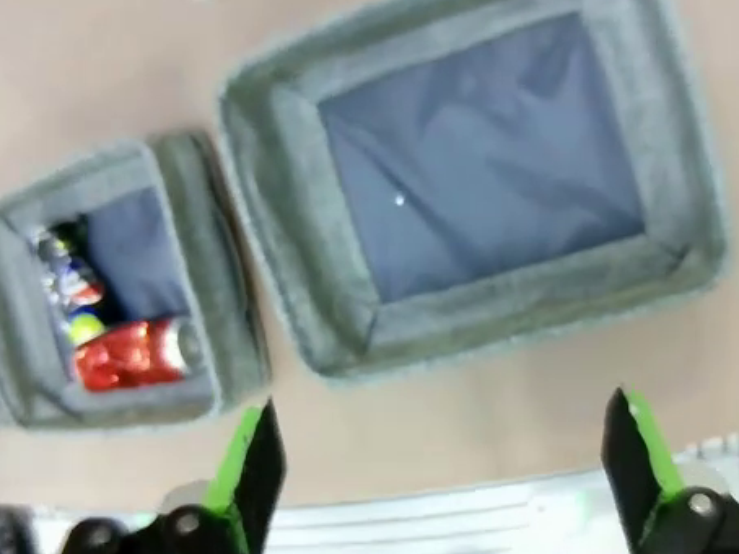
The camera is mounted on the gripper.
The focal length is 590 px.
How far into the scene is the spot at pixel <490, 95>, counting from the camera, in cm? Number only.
39.6
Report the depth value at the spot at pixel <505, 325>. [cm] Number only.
39.4
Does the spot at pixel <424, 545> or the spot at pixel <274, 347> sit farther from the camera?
spot at pixel <424, 545>
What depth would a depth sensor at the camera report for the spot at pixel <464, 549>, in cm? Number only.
65.4
